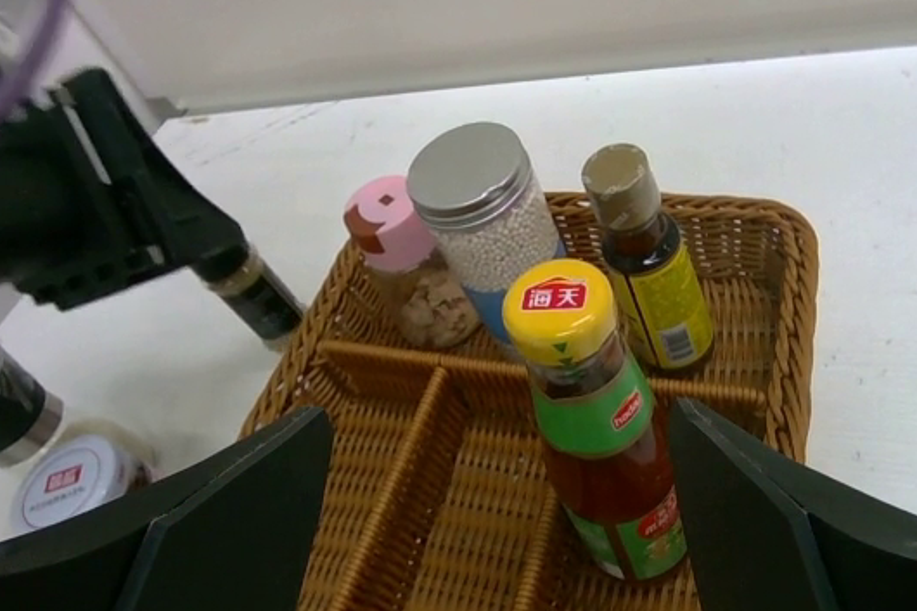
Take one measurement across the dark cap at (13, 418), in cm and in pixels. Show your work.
Physical size ≈ 6.3 cm
Edge pixels: (13, 357), (13, 466)
Size in the image = 466 − 357 = 109 px
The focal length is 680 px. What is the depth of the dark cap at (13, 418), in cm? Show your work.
Depth = focal length × physical size / size in the image = 680 × 6.3 / 109 = 39.3 cm
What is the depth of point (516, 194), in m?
0.307
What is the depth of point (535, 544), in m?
0.298
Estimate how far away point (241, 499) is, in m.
0.102
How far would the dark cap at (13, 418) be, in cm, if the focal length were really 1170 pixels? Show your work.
Depth = focal length × physical size / size in the image = 1170 × 6.3 / 109 = 67.6 cm
